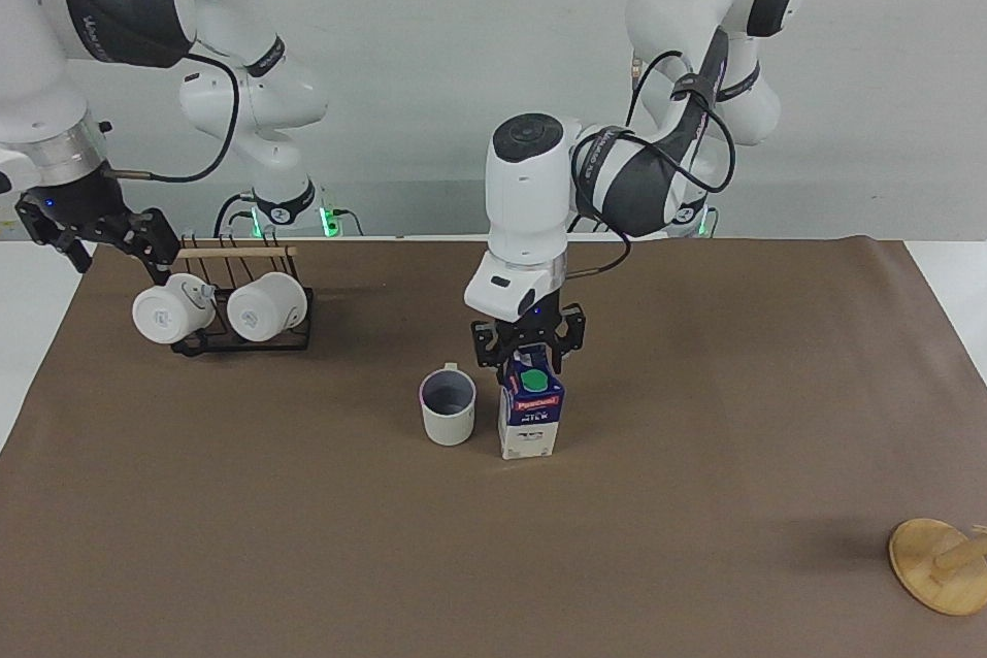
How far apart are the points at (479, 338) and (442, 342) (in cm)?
33.3
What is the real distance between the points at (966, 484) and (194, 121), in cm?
137.9
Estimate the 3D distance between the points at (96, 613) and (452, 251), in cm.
80.8
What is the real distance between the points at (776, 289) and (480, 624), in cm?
80.9
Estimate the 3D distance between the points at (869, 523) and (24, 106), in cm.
110.7
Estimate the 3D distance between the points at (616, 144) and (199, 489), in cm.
74.5
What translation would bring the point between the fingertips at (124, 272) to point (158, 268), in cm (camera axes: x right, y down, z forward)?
5.3, -0.1, -2.7
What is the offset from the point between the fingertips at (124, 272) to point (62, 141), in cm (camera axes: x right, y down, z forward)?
5.4, -8.5, -18.7
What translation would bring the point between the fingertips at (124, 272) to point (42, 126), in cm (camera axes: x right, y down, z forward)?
5.1, -9.1, -20.6
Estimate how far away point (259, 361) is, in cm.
107.2
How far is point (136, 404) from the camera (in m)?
1.016
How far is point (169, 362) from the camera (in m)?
1.061
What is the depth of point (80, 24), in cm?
52.3
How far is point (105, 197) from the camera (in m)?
0.606
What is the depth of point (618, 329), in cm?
112.5
